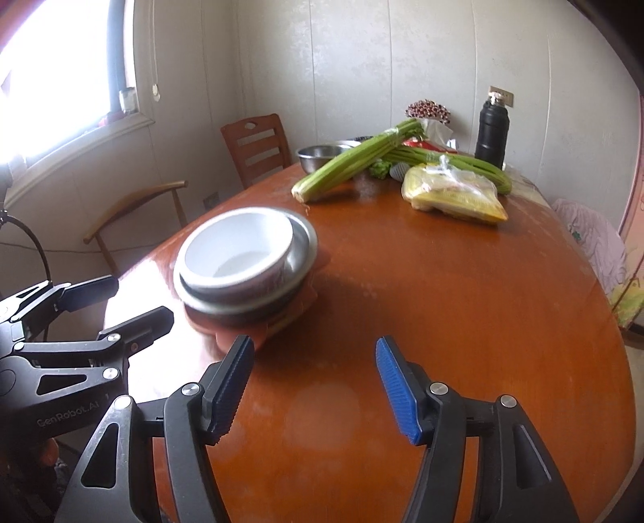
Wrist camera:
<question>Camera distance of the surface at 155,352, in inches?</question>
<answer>8.6 inches</answer>
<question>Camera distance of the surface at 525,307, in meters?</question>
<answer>0.237 meters</answer>
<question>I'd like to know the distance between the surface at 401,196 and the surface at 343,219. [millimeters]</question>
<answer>169 millimeters</answer>
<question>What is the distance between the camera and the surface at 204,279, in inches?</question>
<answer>7.0 inches</answer>
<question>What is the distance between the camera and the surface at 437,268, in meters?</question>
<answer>0.304 meters</answer>
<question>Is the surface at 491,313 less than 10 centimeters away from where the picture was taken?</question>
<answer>nope</answer>
